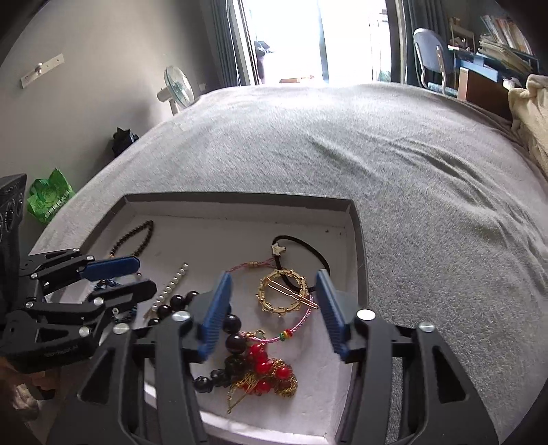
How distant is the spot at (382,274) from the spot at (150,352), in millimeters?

168mm.

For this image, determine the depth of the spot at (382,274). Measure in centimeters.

15.5cm.

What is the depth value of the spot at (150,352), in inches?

2.4in.

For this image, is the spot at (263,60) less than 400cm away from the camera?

Yes.

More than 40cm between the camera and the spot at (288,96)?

Yes.

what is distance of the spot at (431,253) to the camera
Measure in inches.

6.1in.

